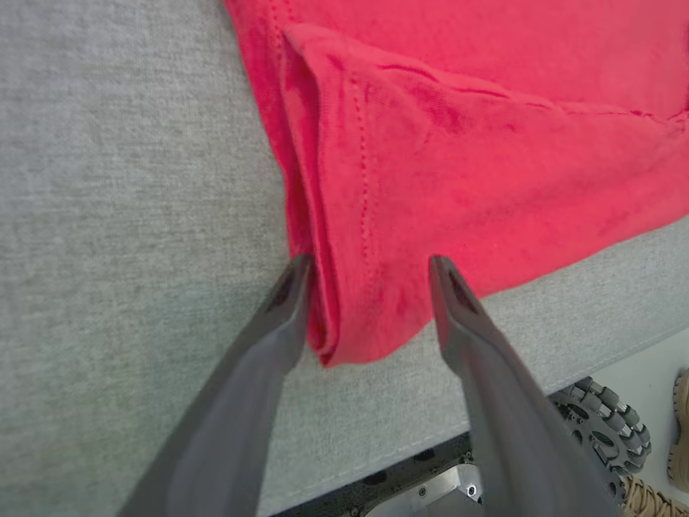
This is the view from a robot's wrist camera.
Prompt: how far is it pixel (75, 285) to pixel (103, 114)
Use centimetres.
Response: Approx. 4.3 centimetres.

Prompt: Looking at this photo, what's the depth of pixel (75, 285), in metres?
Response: Approx. 0.087 metres.

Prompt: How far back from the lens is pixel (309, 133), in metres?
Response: Approx. 0.101 metres.

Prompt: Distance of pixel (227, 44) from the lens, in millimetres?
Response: Approx. 98 millimetres.

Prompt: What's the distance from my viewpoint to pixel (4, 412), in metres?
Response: Approx. 0.083 metres.

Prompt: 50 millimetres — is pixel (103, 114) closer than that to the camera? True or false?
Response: False.

